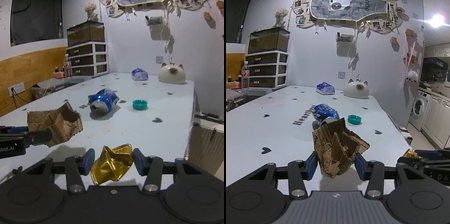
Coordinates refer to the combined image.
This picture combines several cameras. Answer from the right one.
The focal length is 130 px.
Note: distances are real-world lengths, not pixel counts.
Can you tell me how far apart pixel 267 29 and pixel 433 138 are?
276.7cm

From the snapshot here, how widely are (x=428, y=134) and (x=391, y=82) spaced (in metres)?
1.812

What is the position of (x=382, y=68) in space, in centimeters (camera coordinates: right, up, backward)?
(36.1, 35.8, -96.0)

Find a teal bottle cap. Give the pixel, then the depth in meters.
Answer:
(354, 119), 0.476 meters

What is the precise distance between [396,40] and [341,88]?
2.089ft

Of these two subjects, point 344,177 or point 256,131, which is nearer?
point 344,177

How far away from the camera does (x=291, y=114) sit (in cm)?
45.8

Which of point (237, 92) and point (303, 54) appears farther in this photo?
point (303, 54)

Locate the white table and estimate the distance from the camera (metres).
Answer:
(250, 134), 0.292 metres

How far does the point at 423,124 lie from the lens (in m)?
2.274

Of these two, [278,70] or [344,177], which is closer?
[344,177]

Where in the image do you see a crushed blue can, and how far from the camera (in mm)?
[325, 114], 348 mm

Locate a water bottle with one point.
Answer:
(245, 74)

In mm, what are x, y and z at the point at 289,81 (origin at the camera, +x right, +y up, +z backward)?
(-425, 275, -1064)

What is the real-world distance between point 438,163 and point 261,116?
1.639 ft

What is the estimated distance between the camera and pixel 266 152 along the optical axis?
24.0cm

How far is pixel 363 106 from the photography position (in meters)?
0.680

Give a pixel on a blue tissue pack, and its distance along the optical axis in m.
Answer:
(325, 89), 0.819 m

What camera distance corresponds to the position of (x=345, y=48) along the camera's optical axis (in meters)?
0.940

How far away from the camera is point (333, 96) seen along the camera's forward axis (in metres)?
0.821

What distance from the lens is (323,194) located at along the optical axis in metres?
0.056

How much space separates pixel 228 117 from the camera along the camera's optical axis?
36.8 cm

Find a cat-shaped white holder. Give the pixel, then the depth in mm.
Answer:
(356, 89), 829 mm
